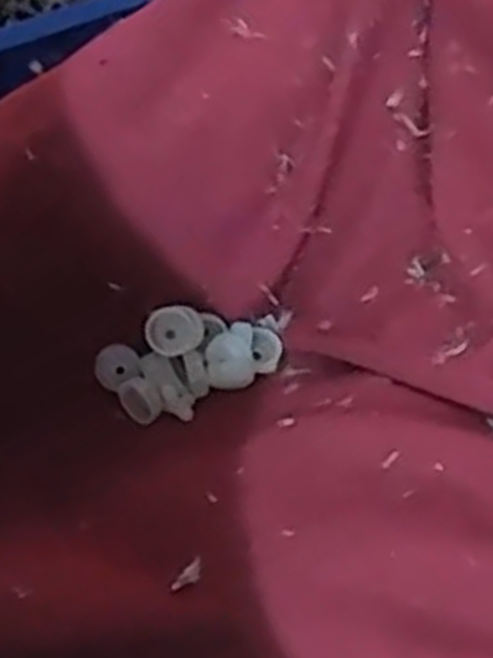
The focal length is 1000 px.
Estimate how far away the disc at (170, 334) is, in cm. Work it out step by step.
Edges: (143, 331), (205, 331)
Actual size ~ 2.1 cm
Apparent size = 205 - 143 = 62 px
Depth = focal length * actual size / apparent size = 1000 * 2.1 / 62 = 33.9 cm
